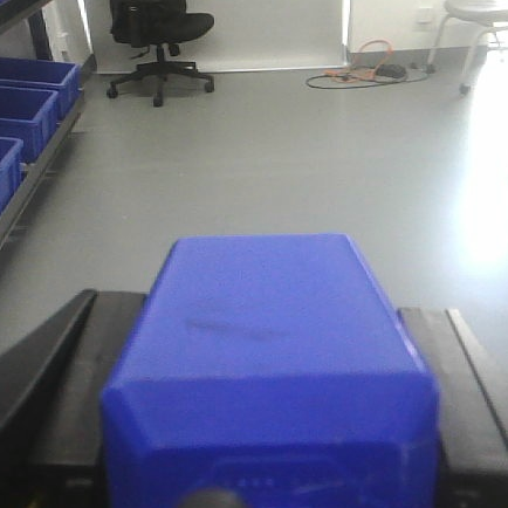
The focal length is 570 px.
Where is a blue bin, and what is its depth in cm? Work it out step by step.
Pixel: (269, 382)
Edge pixels: (109, 378), (433, 378)
Apparent span = 433 - 109 = 324 px
Real span ~ 4.2 cm
Distance = focal length * real span / apparent span = 570 * 4.2 / 324 = 7.4 cm
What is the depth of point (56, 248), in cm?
212.3
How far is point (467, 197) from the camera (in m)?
2.26
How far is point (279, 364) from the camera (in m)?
0.08
